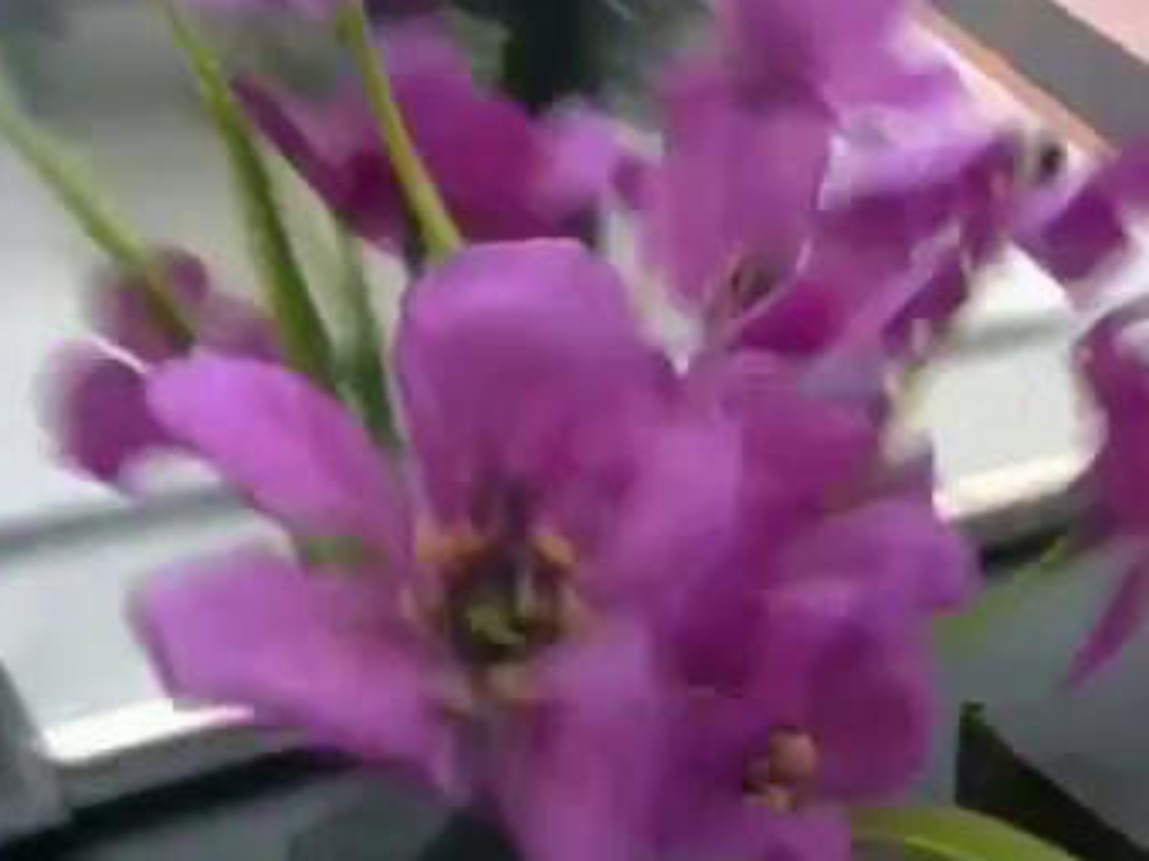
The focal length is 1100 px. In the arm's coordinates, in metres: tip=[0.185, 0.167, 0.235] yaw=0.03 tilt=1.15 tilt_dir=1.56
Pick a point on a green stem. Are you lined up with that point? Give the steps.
Green stem: pixel (1021, 859)
Where the gripper would land if lowered straight down: (745, 750)
Error right in the picture ~ 0.019 m
Error up in the picture ~ -0.019 m
Picture right, in the arm's axes = (cos(yaw), sin(yaw)) = (cos(0.03), sin(0.03)) = (1.000, 0.030)
Picture up, in the arm's axes = (-sin(yaw), cos(yaw)) = (-0.030, 1.000)
Move = error right * picture right + error up * picture up = 0.019 * (1.000, 0.030) + (-0.019) * (-0.030, 1.000) = (0.020, -0.018) m
Goal = tip + move = (0.185, 0.167) + (0.020, -0.018) = (0.205, 0.149) m
Distance to move = sqrt(0.020**2 + (-0.018)**2) = 0.027 m
Lined up (within 0.02 m)? 0.027 >= 0.02, so no
